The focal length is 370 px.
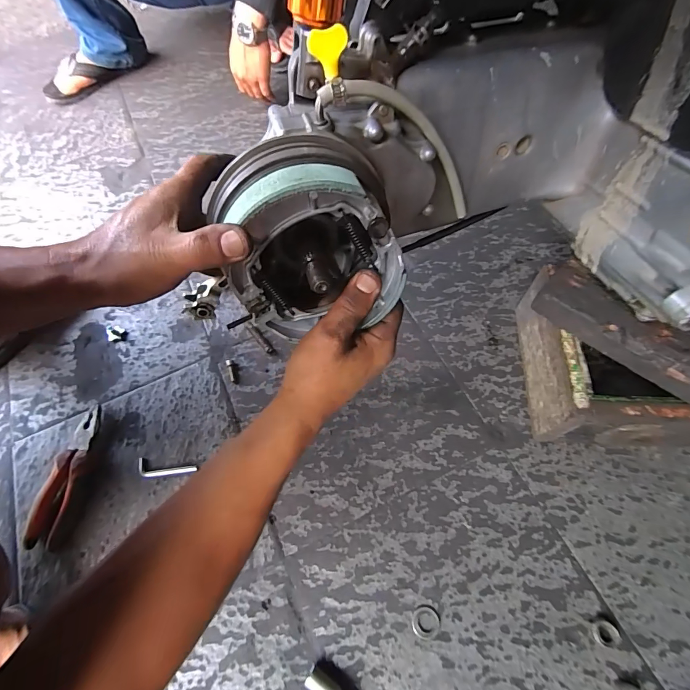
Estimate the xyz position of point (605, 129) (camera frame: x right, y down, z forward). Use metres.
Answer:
(0.227, -0.189, 0.324)

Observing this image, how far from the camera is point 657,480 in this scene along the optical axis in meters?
0.448

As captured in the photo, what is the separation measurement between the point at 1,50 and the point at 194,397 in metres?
1.269

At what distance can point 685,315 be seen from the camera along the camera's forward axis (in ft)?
0.870

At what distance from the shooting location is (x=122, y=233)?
234mm

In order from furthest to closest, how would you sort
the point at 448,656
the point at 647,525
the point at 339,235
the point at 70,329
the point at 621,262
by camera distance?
the point at 70,329 > the point at 647,525 > the point at 448,656 > the point at 621,262 > the point at 339,235

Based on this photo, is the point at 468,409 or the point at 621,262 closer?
the point at 621,262

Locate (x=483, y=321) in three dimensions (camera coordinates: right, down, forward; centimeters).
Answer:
(21.0, -3.5, 55.9)

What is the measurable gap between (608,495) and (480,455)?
151 millimetres

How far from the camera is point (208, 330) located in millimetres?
583

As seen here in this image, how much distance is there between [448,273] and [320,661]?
531 mm

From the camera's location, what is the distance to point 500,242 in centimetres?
62.4

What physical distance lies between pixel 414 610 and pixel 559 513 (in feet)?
0.666

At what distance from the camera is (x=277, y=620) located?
1.336ft

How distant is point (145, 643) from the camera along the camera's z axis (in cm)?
20.6

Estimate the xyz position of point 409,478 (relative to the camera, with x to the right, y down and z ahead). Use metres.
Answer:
(0.081, 0.169, 0.467)

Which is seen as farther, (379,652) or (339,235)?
(379,652)

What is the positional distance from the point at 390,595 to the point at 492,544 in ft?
0.427

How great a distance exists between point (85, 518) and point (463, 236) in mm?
687

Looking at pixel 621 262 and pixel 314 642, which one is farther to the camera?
pixel 314 642

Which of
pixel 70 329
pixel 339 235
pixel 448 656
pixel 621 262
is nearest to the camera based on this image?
pixel 339 235

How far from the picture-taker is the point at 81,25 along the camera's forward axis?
0.812 m

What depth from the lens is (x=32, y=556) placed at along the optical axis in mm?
453
